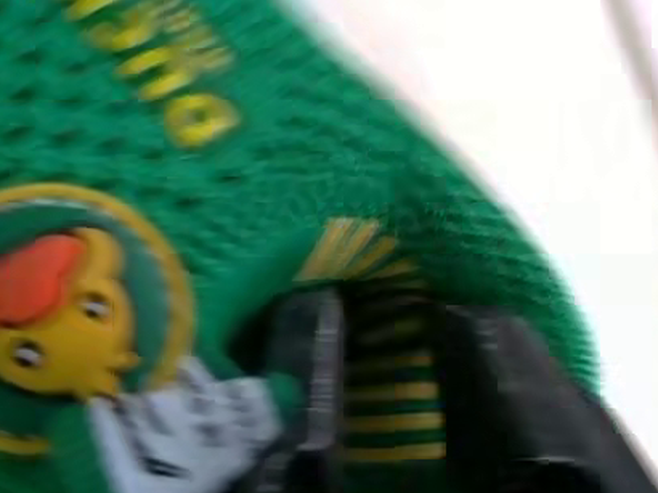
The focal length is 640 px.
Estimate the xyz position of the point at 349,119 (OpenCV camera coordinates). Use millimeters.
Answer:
(3, -19, 95)

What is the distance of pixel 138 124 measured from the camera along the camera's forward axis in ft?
0.261

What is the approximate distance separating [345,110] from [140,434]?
5.5 cm

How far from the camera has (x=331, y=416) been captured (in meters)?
0.068

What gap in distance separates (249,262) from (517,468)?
0.137 feet

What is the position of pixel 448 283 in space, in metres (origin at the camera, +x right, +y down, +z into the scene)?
(0.019, 0.006, 0.101)

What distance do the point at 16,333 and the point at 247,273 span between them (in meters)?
0.029

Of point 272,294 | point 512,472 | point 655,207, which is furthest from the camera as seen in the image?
point 655,207

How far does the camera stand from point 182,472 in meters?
0.060

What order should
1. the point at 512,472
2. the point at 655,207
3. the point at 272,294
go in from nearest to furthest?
the point at 512,472
the point at 272,294
the point at 655,207

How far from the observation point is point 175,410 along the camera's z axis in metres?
0.063

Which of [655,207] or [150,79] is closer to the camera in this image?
[150,79]

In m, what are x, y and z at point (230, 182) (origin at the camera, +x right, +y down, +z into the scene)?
(-0.013, -0.008, 0.083)

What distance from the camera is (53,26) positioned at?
0.079 meters

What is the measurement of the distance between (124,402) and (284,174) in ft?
0.127

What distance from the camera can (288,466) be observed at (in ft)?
0.204

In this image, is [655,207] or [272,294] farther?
[655,207]

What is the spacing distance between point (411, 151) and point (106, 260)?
0.161ft

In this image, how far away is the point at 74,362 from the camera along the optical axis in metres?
0.067

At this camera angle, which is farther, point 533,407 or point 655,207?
point 655,207

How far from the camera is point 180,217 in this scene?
7.8 cm

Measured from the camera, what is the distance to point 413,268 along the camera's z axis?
10.2 centimetres
